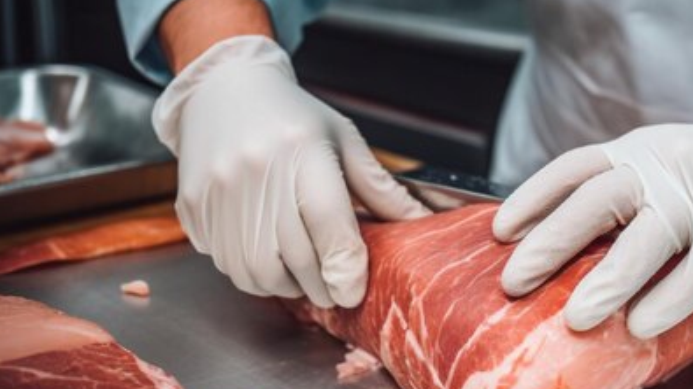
camera to the raw meat near (x=506, y=335) distance pls
I need it in inches. No need to be exact. Just the number.
30

